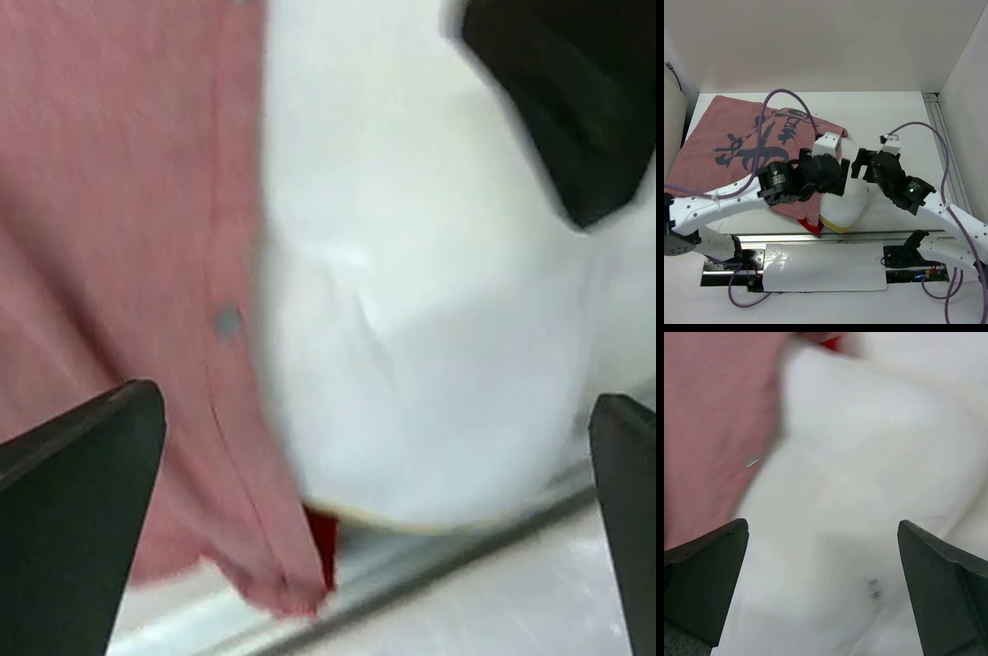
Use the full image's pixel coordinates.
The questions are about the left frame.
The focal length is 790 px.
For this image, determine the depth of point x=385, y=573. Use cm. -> 39.6 cm
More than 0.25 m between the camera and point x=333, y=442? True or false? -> true
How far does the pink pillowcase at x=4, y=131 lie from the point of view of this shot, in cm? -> 30.8 cm
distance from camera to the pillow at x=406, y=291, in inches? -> 12.4 in
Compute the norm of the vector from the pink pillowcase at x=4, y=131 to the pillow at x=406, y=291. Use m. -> 0.166 m
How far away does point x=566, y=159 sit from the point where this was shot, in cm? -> 18.5 cm
